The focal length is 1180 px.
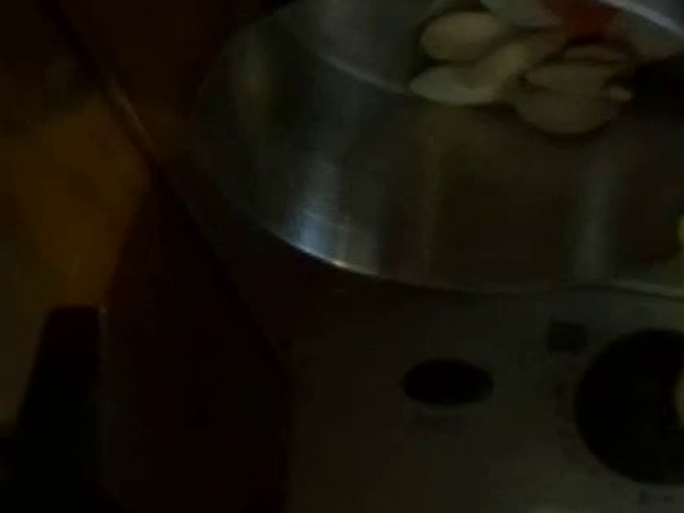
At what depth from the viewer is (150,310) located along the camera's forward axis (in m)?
0.302

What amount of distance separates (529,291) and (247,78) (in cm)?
6.2

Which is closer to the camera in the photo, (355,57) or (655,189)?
(655,189)

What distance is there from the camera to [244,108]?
0.209 m

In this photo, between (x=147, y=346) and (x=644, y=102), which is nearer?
(x=644, y=102)

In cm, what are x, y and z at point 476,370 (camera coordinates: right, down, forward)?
(2.2, 1.9, 20.9)

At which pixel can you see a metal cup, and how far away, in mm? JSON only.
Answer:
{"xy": [473, 158], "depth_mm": 230}

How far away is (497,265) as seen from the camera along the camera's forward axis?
21.5 cm

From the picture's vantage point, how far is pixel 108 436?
0.290 m

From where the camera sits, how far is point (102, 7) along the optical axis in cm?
24.6

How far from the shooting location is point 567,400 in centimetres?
20.0

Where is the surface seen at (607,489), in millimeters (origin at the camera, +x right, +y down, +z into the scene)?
(40, 36, 192)

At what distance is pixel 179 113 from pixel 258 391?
0.121m

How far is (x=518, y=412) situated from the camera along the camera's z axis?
202mm

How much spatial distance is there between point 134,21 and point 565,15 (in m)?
0.095

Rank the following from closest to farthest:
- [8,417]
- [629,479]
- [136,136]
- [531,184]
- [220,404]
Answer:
[629,479]
[531,184]
[8,417]
[136,136]
[220,404]

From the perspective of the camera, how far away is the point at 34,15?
242 millimetres
